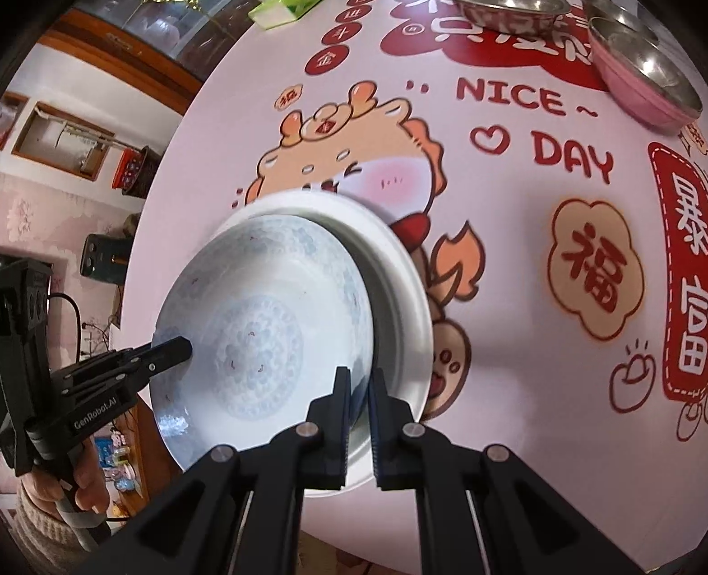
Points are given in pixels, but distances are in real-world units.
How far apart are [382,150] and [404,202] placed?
0.050m

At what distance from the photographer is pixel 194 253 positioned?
0.848ft

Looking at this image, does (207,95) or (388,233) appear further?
(207,95)

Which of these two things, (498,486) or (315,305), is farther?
(315,305)

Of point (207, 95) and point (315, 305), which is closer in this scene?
point (315, 305)

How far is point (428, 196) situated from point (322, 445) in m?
0.156

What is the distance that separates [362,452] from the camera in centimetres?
14.2

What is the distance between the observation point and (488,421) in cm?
13.5

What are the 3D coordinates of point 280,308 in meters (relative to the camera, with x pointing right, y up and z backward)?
(-0.047, -0.013, -0.171)

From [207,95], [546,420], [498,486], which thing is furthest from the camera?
[207,95]

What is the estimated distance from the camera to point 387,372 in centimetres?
14.8

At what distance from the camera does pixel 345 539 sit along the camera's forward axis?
15.3 centimetres

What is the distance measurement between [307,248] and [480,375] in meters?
0.126

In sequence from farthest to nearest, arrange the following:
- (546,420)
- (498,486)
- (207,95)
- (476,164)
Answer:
(207,95)
(476,164)
(546,420)
(498,486)

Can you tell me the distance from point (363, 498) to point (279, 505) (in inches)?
5.98

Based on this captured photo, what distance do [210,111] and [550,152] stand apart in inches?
17.04

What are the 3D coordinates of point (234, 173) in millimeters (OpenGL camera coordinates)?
(-124, 120, -252)

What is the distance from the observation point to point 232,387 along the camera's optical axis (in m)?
0.168

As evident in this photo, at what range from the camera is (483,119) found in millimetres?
161

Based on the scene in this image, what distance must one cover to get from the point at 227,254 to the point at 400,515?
0.226 metres

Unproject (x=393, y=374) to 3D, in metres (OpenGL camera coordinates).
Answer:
(0.022, -0.048, -0.146)

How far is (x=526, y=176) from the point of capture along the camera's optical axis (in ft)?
0.478

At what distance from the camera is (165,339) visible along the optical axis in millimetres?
177
